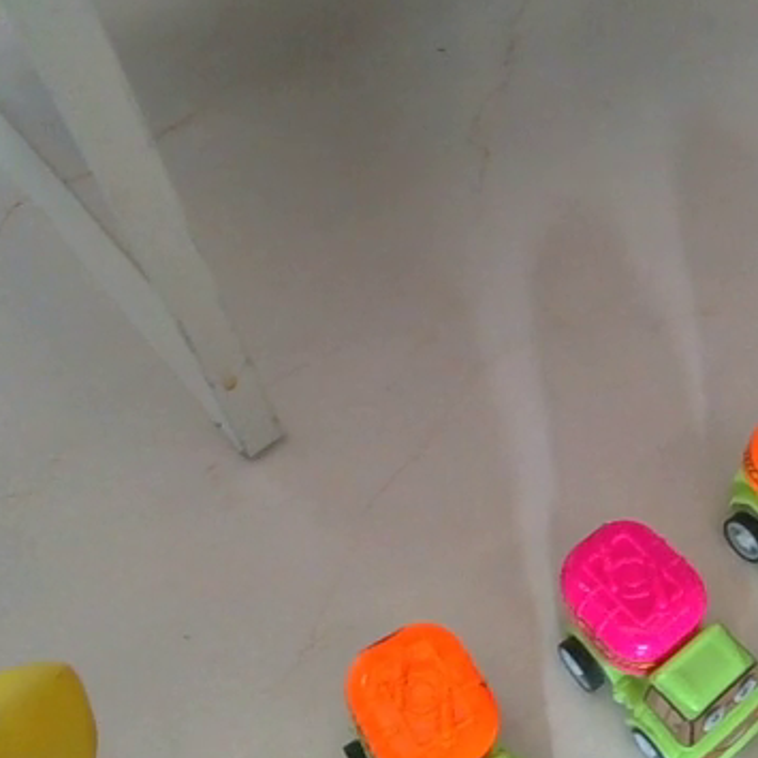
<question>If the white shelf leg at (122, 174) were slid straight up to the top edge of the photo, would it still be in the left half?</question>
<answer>yes</answer>
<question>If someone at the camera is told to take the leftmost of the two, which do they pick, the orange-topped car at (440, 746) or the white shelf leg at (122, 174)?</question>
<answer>the white shelf leg</answer>
